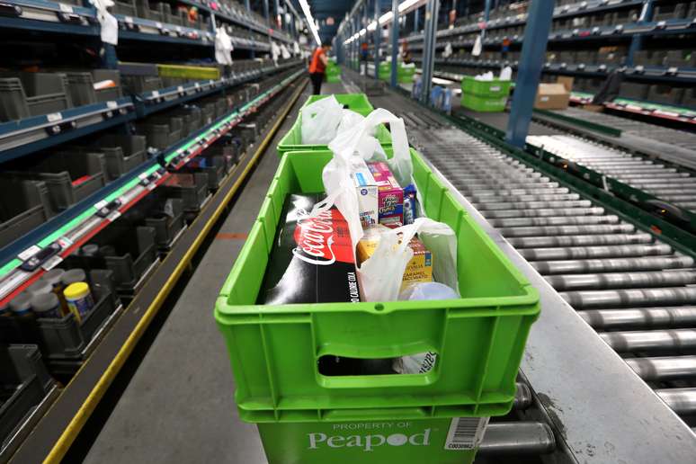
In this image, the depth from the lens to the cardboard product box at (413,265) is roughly 0.698 m.
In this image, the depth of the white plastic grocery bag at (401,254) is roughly 0.607 m.
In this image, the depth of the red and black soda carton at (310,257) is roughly 0.724 m.
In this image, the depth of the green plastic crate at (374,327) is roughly 0.472 m.
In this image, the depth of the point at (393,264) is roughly 0.611 m.
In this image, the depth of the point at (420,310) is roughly 0.461 m.
